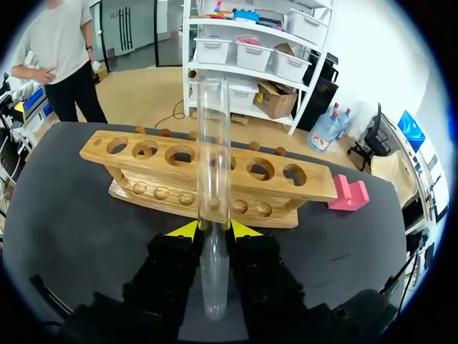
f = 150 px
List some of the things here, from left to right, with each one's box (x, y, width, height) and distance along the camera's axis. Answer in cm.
wooden test tube rack: [80, 130, 257, 98]; 10.2 cm
white metal shelf: [187, 61, 122, 31]; 103.9 cm
white metal shelf: [189, 95, 104, 30]; 135.8 cm
white plastic bin: [194, 36, 38, 28]; 93.5 cm
white plastic bin: [228, 77, 31, 32]; 121.3 cm
white plastic bin: [236, 41, 37, 31]; 93.5 cm
cardboard box: [254, 81, 43, 37]; 119.1 cm
white plastic bin: [273, 49, 38, 34]; 93.2 cm
black computer tower: [292, 77, 46, 54]; 118.3 cm
large blue water bottle: [308, 103, 33, 49]; 116.7 cm
large blue water bottle: [336, 108, 15, 32]; 134.3 cm

